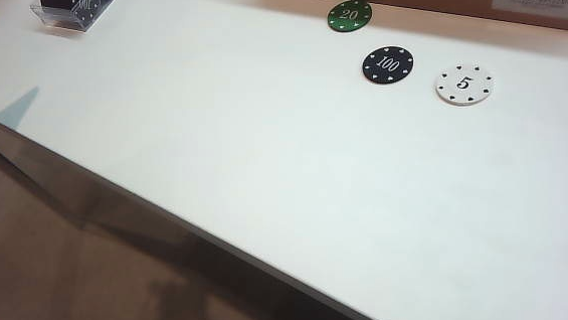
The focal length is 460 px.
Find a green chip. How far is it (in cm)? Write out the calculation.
Pixel: (348, 16)
Endpoints: (328, 16), (371, 16)
Apparent span = 371 - 328 = 43 px
Real span ≈ 3.8 cm
Distance from the camera = focal length · real span / apparent span = 460 · 3.8 / 43 = 40.7 cm
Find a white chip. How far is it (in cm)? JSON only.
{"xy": [465, 84], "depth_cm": 33.3}
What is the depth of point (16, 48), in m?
0.536
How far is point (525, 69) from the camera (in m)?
0.328
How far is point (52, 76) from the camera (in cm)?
48.6
